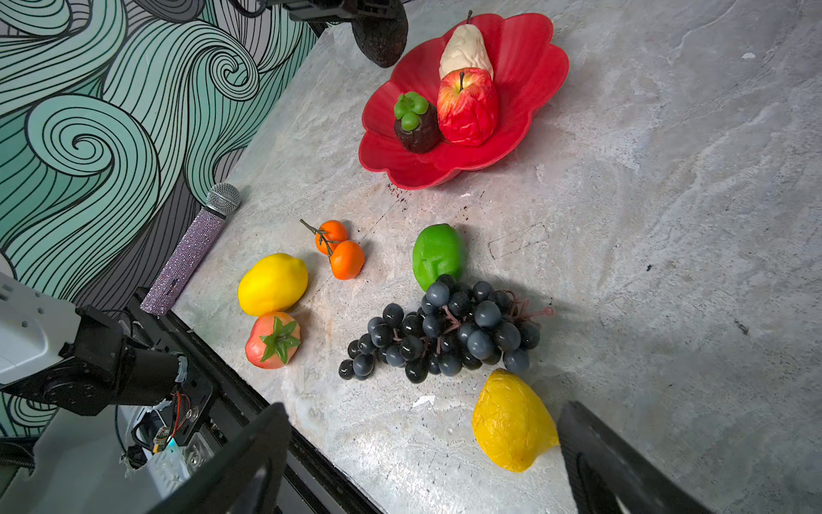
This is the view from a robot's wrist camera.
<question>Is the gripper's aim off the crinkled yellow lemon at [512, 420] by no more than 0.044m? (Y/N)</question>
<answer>N.</answer>
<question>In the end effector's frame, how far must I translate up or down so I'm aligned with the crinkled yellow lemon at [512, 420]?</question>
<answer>Down: 7.7cm.</answer>
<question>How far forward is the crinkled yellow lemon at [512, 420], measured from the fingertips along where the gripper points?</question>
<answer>Approx. 5.2cm.</answer>
